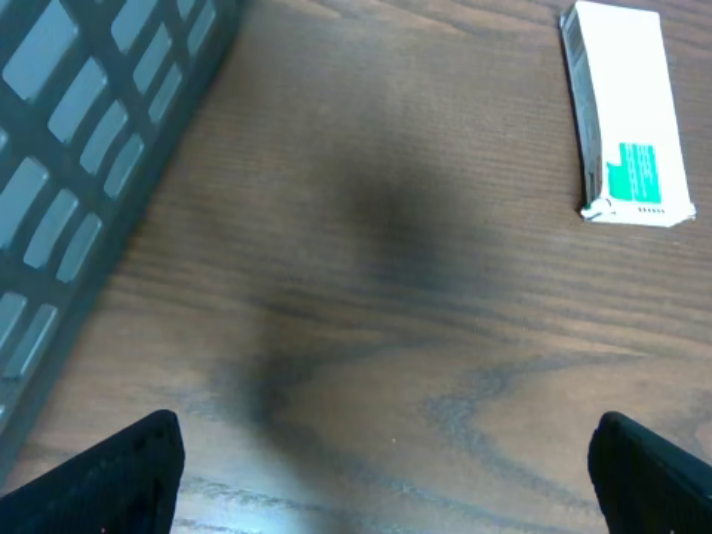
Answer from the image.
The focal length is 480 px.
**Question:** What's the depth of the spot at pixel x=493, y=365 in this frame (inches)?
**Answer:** Approx. 8.9 in.

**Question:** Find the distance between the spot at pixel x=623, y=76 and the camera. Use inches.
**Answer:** Approx. 9.6 in.

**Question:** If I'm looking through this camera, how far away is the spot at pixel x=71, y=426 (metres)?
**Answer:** Approx. 0.208 m.

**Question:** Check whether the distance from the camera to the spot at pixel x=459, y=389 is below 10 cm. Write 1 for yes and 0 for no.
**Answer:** 0

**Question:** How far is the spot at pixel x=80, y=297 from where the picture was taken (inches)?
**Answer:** Approx. 7.8 in.

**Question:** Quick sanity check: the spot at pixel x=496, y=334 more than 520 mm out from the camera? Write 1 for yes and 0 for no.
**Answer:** 0

